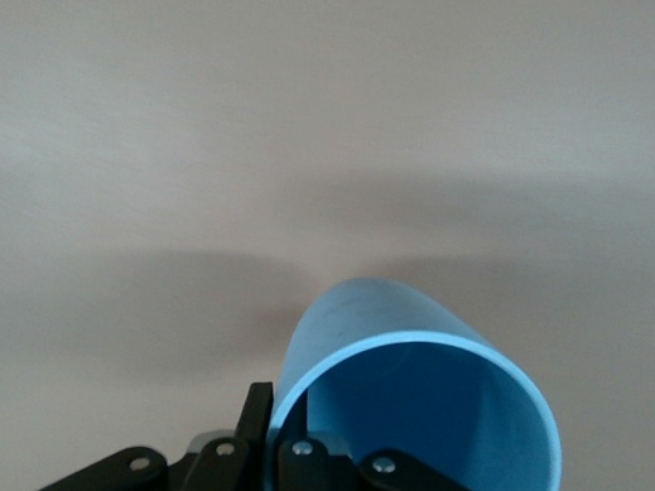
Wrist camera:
Query: please estimate depth for the cup wall at (404, 380)
Options: 5 inches | 9 inches
Result: 9 inches
Query: Give me the range from the camera to the spot at (200, 389).
Options: 11 inches | 6 inches
Result: 11 inches
Query: Could you estimate how far the spot at (605, 263) is from the camera?
Options: 12 inches | 7 inches
Result: 12 inches
Query: i need the depth for the spot at (367, 162)
Options: 3 inches | 11 inches | 5 inches | 21 inches
Result: 11 inches
